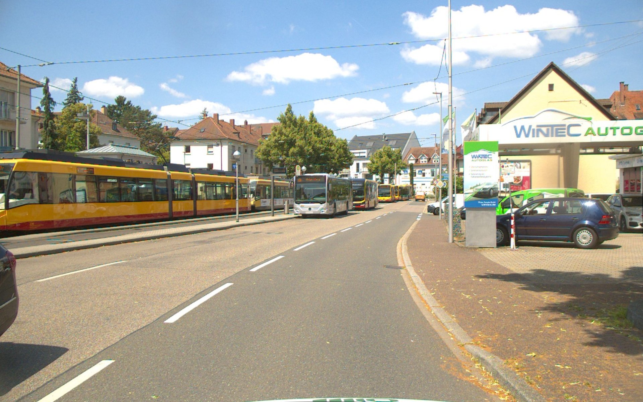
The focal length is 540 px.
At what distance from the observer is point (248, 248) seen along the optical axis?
16.1m

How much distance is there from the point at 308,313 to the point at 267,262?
5558 millimetres

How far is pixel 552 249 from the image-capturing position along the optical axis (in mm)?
15421

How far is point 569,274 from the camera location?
420 inches

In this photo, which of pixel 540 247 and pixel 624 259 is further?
pixel 540 247

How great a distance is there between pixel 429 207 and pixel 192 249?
33483 mm

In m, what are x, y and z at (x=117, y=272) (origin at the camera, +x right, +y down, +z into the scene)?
(-4.14, 1.42, 10.70)

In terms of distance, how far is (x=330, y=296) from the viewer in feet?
28.2

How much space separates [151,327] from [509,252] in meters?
11.0

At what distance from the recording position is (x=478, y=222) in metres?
16.2

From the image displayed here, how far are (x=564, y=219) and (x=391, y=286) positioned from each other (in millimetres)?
8449

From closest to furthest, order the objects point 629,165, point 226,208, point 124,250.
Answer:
1. point 124,250
2. point 629,165
3. point 226,208

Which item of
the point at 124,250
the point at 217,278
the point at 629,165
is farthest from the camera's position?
the point at 629,165

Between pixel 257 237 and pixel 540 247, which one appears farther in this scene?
pixel 257 237

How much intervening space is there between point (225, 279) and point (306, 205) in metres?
27.6

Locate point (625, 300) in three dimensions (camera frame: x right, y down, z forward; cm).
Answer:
(431, 142, 781)

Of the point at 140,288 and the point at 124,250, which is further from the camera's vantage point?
the point at 124,250

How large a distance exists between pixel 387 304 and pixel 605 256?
802 cm

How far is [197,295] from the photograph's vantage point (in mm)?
8442

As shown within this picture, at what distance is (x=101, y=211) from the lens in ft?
85.8

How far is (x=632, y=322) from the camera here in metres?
6.21

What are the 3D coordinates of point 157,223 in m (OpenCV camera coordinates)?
(-9.64, 1.38, 30.81)

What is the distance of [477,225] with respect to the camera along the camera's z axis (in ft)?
53.2
